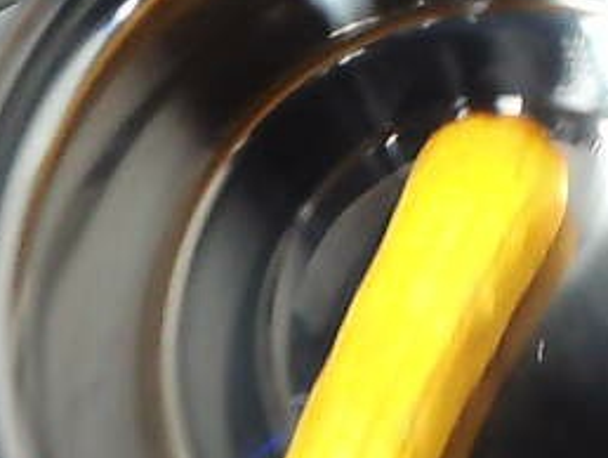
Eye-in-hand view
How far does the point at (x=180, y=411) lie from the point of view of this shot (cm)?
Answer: approximately 28.8 cm
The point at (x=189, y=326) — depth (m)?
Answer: approximately 0.297 m
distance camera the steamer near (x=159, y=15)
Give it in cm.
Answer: approximately 26.8 cm
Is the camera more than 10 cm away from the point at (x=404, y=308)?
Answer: yes
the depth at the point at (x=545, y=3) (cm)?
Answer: approximately 29.1 cm
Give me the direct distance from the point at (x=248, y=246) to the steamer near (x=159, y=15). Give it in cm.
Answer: approximately 7.5 cm
